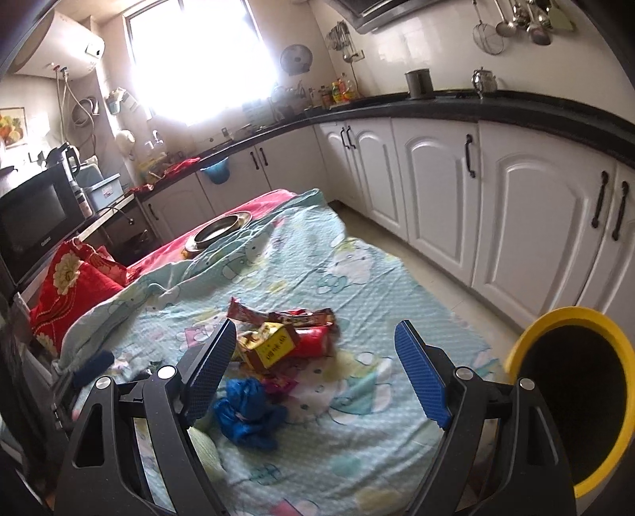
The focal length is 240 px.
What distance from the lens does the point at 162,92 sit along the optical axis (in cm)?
139.9

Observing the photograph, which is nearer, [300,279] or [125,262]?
[300,279]

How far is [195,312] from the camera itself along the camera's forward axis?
36.3cm

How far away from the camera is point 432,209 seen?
838mm

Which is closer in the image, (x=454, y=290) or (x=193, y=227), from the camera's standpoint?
(x=454, y=290)

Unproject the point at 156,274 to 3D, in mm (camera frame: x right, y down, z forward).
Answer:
(-342, 30, 442)

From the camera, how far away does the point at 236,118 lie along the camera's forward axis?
173.4 centimetres

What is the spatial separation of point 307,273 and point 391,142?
2.546 ft

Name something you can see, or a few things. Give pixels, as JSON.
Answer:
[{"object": "yellow bin", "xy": [572, 409]}]

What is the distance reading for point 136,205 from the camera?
48.93 inches

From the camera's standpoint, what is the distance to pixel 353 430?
168 mm

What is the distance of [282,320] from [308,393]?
92 millimetres

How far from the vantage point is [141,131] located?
4.687ft

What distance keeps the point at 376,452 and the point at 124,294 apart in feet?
1.742

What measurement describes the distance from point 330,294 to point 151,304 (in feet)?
1.197

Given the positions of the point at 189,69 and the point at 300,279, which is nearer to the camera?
the point at 300,279

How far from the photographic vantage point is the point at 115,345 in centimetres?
34.3

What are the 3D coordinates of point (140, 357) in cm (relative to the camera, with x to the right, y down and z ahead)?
(-28.8, 15.9, 30.0)
